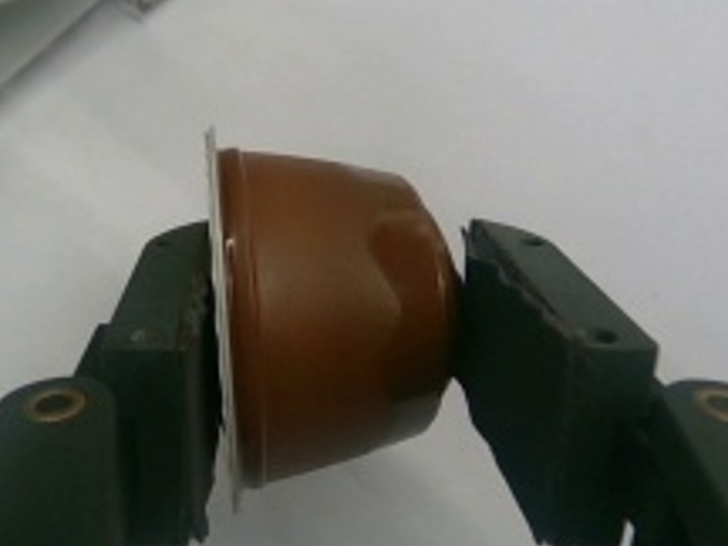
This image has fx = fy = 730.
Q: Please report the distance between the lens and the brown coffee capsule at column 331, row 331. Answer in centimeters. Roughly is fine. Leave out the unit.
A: 9
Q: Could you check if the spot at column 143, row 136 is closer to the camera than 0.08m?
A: no
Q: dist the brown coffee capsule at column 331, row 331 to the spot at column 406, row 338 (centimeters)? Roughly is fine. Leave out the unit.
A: 1
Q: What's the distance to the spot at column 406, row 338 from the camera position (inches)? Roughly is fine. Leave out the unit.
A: 4
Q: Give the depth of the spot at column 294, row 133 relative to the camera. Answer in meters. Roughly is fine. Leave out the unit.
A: 0.18
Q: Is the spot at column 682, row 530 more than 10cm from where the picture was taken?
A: no
